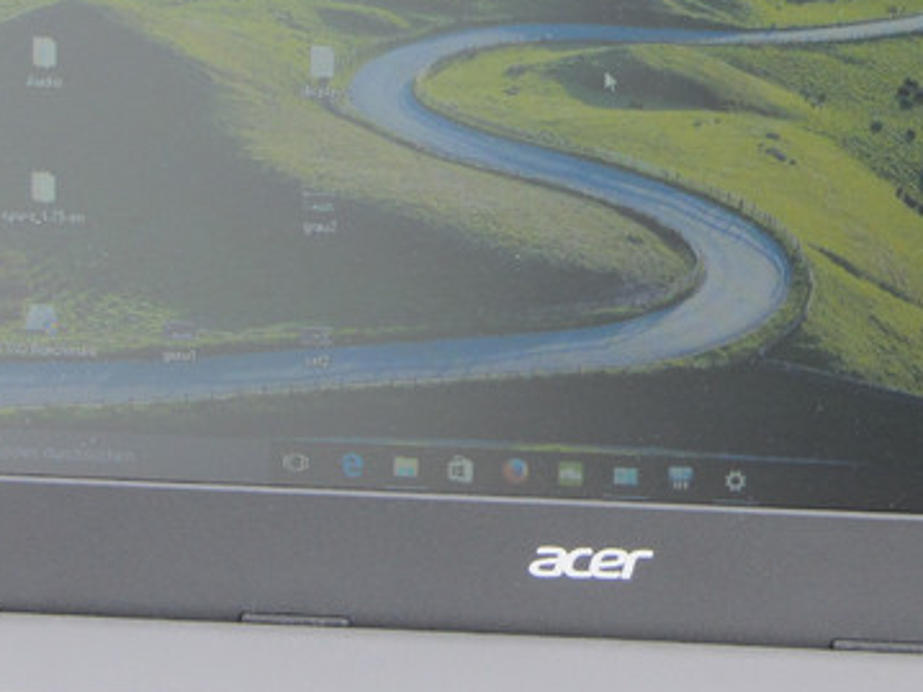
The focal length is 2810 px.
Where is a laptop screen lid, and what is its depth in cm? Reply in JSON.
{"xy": [618, 73], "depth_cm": 56.8}
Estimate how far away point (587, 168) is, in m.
0.570
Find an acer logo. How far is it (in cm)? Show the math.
Pixel: (587, 562)
Endpoints: (530, 564), (654, 551)
Span in the image = sqrt((654 - 530)^2 + (564 - 551)^2) = 125 px
True span ≈ 2.5 cm
Depth = focal length * true span / span in the image = 2810 * 2.5 / 125 = 56.2 cm
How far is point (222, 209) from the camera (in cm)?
57.2
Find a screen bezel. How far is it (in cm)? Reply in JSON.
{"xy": [502, 533], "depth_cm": 57.3}
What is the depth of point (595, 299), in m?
0.569
